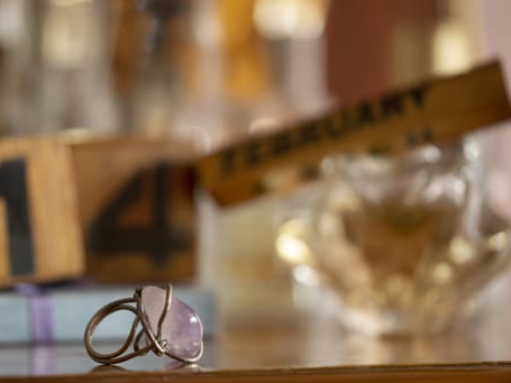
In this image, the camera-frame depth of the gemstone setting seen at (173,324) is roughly 34.8 cm.
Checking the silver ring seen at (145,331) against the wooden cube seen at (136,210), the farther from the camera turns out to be the wooden cube.
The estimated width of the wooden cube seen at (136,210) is 4.4 cm.
